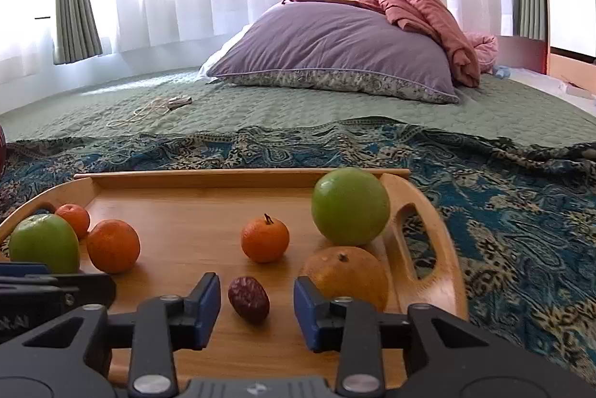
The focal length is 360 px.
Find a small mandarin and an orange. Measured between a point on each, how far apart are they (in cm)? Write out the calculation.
Small mandarin: at (265, 237), depth ≈ 23.8 cm
Orange: at (347, 276), depth ≈ 16.9 cm
Offset across the image ≈ 4.0 cm
Depth offset = 23.8 - 16.9 = 6.9 cm
Distance = √(offset across the image² + depth offset²) = √(4.0² + 6.9²) = 8.0 cm
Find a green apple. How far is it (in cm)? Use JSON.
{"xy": [350, 206], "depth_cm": 23.5}
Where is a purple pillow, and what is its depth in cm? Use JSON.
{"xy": [335, 50], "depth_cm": 80.4}
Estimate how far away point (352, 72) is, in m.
0.78
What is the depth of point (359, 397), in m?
0.05
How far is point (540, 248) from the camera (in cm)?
22.1
